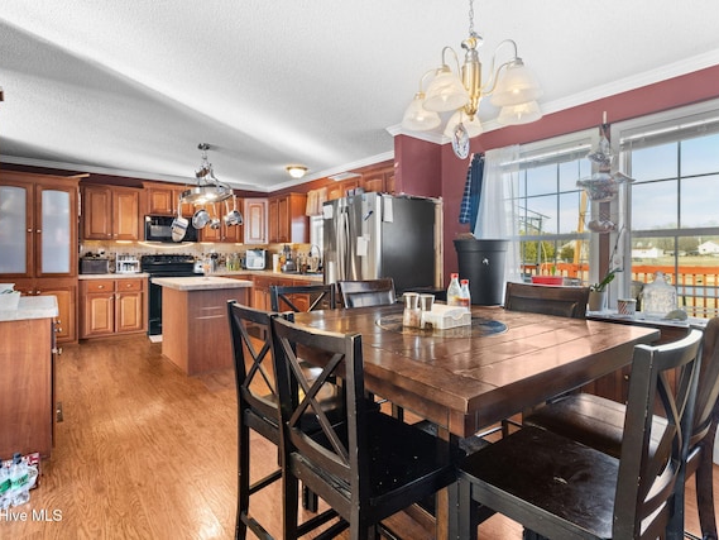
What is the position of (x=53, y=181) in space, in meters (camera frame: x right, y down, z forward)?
(-3.66, -1.06, 4.67)

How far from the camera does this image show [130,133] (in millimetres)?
3994

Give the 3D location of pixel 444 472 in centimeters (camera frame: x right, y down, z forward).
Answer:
(23, 56, 111)

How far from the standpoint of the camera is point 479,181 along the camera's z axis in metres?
3.65

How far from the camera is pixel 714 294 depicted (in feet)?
8.40

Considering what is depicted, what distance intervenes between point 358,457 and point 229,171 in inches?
215

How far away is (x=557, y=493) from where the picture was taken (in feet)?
3.25

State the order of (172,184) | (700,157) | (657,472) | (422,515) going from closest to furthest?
(657,472)
(422,515)
(700,157)
(172,184)

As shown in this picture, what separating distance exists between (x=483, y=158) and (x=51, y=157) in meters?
5.23

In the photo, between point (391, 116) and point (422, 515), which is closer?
point (422, 515)

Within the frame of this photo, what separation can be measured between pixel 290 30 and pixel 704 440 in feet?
8.53

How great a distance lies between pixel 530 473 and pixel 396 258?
270 centimetres

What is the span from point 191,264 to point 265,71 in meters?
4.21

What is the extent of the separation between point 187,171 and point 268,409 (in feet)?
17.0

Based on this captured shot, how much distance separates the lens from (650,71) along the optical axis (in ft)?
8.72

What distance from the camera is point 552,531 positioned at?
0.92 meters

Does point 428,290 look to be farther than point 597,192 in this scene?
Yes

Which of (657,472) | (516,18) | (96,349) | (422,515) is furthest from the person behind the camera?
(96,349)

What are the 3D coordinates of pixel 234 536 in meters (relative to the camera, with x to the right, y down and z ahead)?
(-0.51, 1.08, 1.59)

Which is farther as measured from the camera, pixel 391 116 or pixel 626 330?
pixel 391 116

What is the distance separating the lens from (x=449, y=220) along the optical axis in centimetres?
400

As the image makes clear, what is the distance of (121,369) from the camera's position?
3837 mm

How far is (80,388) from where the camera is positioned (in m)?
3.29
